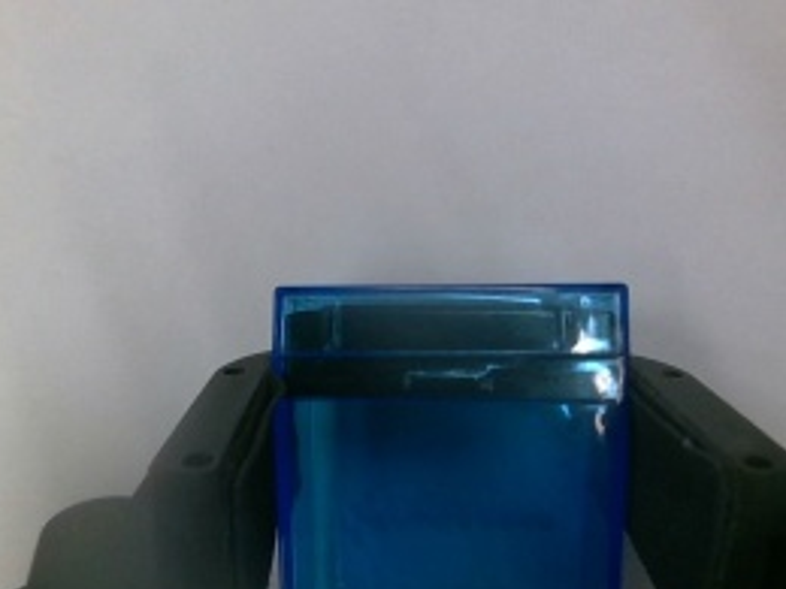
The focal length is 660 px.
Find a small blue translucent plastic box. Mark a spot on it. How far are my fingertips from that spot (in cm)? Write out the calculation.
Where the fingertips would meet: at (438, 400), depth ≈ 11.2 cm
Small blue translucent plastic box: at (451, 412), depth ≈ 7.9 cm
Forward = object depth − fingertip depth = 7.9 − 11.2 = -3.3 cm
Right of the fingertips ≈ -0.1 cm
Down from the fingertips ≈ 0.0 cm
Distance = √(forward² + right² + down²) = √((-3.3)² + (-0.1)² + 0.0²) = 3.3 cm
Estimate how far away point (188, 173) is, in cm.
13.0
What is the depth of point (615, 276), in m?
0.113
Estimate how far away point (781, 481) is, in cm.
6.6
